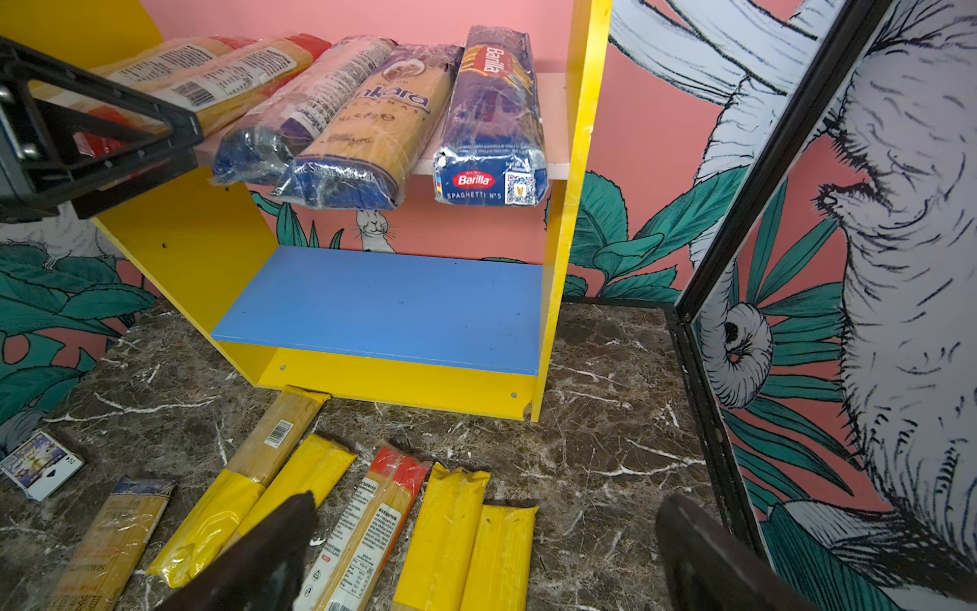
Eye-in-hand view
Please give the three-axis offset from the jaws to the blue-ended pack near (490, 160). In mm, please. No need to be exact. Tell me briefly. 2mm to the right, 73mm up and 160mm forward.
